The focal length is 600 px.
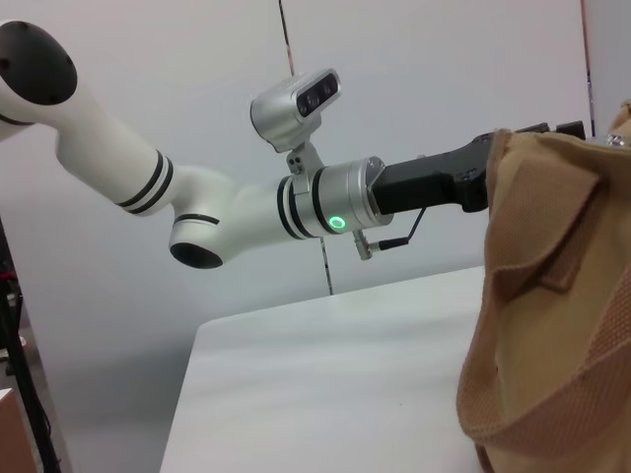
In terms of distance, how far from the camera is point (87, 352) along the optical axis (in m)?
0.862

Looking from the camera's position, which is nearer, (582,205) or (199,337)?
(582,205)

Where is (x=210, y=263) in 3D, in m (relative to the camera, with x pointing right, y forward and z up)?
(-0.113, 0.606, -0.026)

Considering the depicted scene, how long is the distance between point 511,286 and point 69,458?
0.786m

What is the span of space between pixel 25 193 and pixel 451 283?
1.946ft

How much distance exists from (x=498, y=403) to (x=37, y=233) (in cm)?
69.2

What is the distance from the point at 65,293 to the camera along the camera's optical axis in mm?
840

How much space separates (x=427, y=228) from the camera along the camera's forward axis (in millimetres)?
867

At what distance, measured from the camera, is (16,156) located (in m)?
0.794

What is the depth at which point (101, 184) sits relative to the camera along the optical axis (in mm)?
528

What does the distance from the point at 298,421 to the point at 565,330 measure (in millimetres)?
316

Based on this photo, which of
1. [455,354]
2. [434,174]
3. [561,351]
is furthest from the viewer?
[455,354]

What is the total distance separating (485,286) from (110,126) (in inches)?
13.39

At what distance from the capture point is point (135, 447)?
0.901 meters

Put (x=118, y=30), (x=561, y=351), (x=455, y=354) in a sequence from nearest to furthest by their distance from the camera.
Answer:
(x=561, y=351)
(x=455, y=354)
(x=118, y=30)

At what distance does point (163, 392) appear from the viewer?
886 millimetres

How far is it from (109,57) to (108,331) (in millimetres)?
377

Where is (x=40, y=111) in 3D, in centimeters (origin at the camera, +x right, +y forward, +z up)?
(-21.5, 46.2, 9.7)

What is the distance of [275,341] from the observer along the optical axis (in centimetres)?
75.7

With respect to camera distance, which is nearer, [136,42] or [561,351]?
[561,351]

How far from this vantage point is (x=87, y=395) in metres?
0.876

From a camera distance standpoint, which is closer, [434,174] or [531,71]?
[434,174]

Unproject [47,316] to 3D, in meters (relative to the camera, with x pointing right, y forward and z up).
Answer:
(-0.385, 0.845, -0.111)
